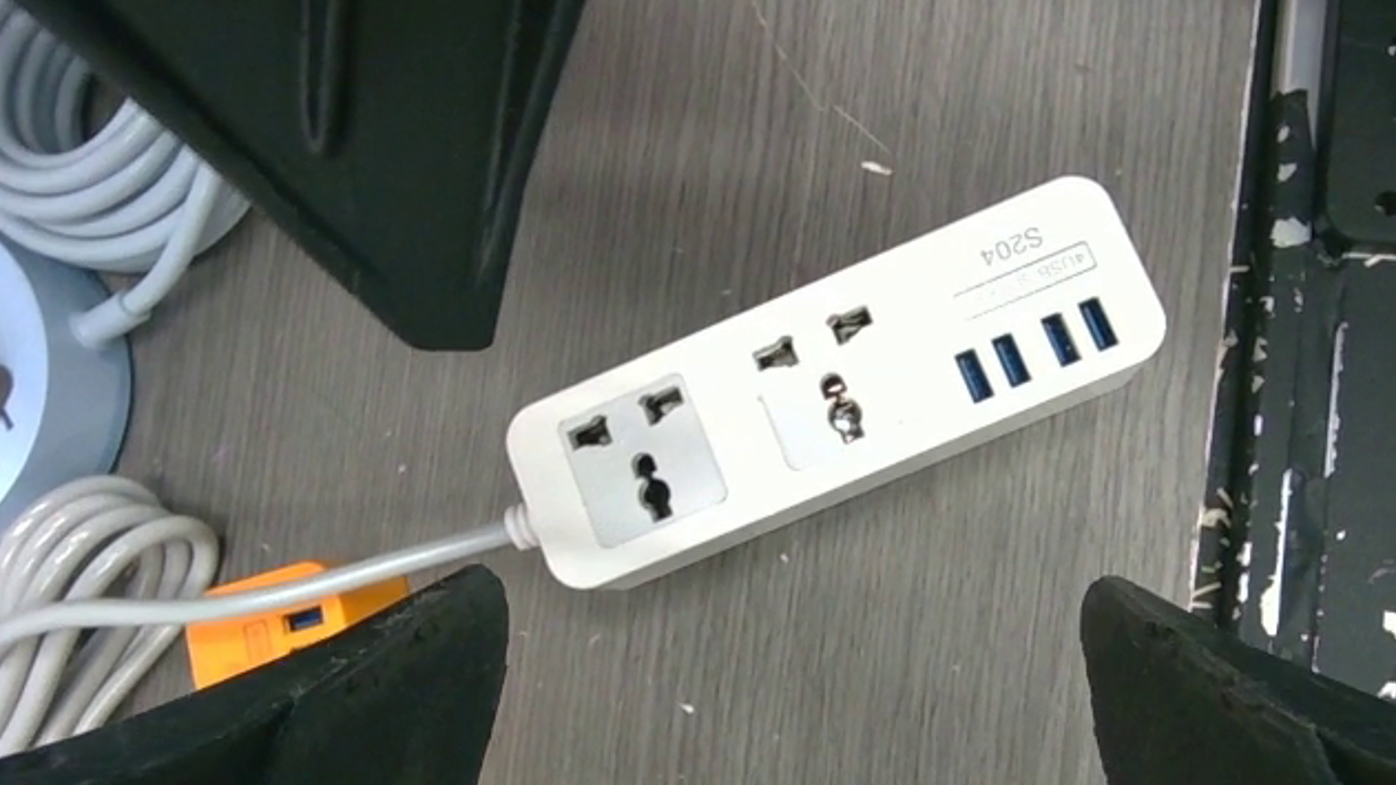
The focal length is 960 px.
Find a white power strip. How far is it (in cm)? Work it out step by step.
Location: (928, 350)
Edge pixels: (528, 519), (1139, 261)
Size in pixels = sqrt((1139 - 528)^2 + (519 - 261)^2) = 663 px
True size: about 15.8 cm
Depth = focal length * true size / size in pixels = 960 * 15.8 / 663 = 22.9 cm
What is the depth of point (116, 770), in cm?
7.1
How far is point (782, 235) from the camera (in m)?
0.270
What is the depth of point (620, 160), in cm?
28.0
